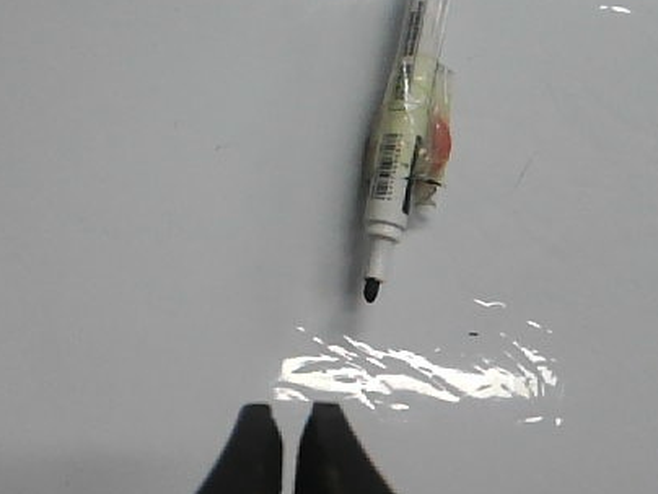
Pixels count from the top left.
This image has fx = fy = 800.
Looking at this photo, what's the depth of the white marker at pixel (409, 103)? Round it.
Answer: Approximately 28 centimetres.
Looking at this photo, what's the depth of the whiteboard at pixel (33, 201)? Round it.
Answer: Approximately 28 centimetres.
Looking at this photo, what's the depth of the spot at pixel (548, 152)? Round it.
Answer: Approximately 30 centimetres.
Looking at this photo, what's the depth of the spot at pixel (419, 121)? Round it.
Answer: Approximately 28 centimetres.
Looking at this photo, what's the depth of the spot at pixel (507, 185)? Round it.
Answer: Approximately 30 centimetres.
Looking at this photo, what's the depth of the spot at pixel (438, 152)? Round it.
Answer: Approximately 28 centimetres.
